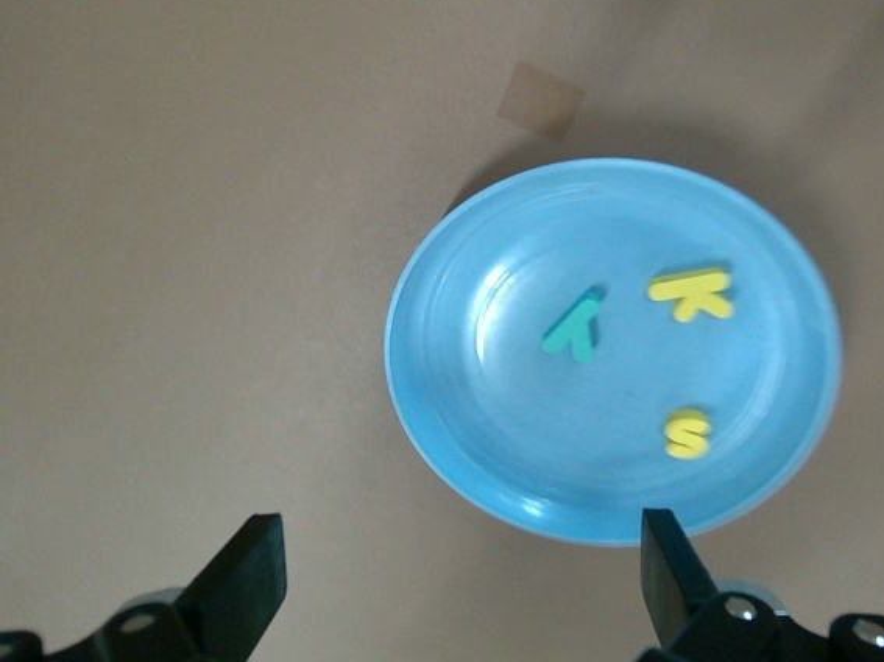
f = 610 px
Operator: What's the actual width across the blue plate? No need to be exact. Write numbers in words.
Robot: one hundred ninety-six millimetres
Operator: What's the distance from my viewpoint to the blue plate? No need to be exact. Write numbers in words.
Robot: three hundred four millimetres
